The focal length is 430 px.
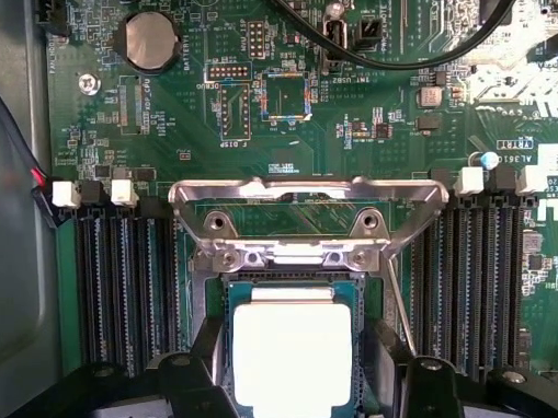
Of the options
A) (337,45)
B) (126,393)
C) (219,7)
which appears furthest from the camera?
(219,7)

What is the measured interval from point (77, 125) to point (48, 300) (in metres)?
0.068

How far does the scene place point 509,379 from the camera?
9.9cm

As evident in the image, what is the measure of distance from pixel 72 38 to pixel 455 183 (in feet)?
0.487

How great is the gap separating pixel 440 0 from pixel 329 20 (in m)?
0.044

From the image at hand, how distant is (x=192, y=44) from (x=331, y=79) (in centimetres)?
5.3

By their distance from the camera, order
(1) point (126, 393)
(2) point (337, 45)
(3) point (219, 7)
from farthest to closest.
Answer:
(3) point (219, 7), (2) point (337, 45), (1) point (126, 393)

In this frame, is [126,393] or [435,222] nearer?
[126,393]

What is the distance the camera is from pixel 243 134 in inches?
6.30

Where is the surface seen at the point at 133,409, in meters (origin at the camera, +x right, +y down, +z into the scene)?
(-0.031, 0.043, 0.090)

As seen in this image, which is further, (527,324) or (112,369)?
(527,324)

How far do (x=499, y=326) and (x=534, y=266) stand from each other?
26mm

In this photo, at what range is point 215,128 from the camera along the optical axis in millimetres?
160

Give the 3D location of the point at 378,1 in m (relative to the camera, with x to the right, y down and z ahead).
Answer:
(0.036, -0.075, 0.156)

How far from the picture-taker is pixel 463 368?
16.1 cm

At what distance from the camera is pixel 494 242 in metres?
0.158

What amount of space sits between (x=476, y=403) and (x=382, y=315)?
0.067 m

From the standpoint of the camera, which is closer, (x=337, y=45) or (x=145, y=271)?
(x=337, y=45)

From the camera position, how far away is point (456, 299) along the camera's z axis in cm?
16.0

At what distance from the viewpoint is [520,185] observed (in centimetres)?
14.5

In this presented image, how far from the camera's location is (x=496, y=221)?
0.157m

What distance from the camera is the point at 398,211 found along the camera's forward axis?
0.161 m

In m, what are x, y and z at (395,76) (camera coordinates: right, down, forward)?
(0.042, -0.048, 0.158)
